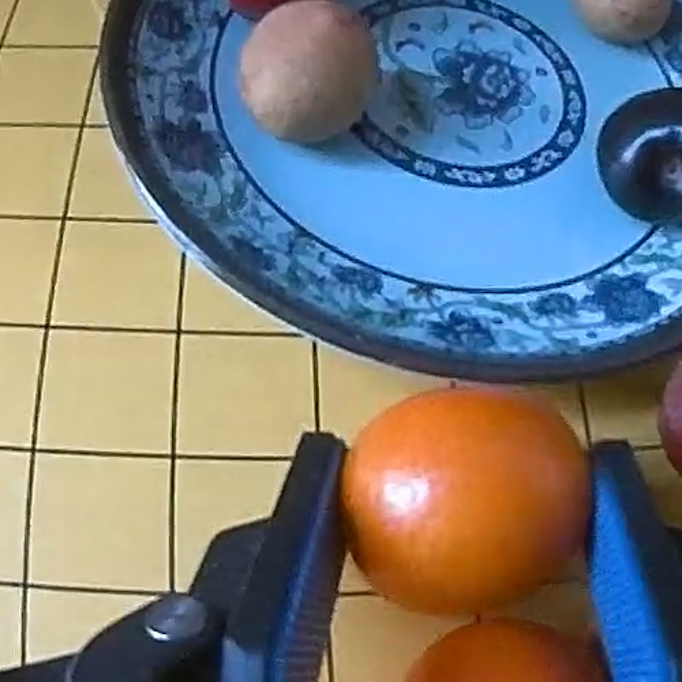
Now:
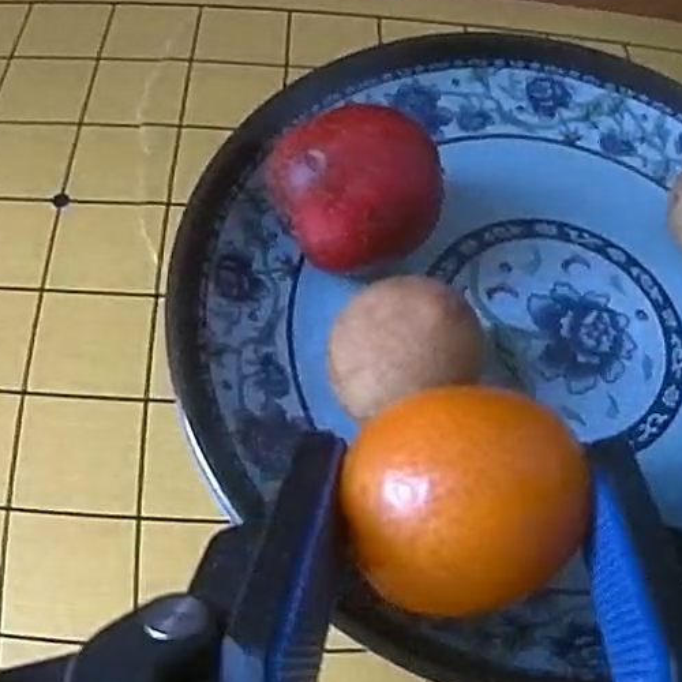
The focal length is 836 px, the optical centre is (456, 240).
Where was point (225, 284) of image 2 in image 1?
[157, 24]
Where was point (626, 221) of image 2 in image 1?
out of view
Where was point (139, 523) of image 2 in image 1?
[65, 222]
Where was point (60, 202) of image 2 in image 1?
out of view
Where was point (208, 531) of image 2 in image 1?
[124, 228]
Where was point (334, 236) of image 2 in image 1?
out of view
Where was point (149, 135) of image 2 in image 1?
out of view
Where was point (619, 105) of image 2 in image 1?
out of view
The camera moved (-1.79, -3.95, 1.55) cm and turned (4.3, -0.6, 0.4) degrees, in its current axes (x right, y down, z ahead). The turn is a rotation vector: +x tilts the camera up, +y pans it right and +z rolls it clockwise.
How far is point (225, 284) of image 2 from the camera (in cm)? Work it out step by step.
Same point in image 1: (157, 24)
Lens distortion: too large to triangulate
Depth ≈ 14.7 cm
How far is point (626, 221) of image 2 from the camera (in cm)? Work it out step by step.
Same point in image 1: out of view, so can't triangulate
Depth ≈ 18.6 cm
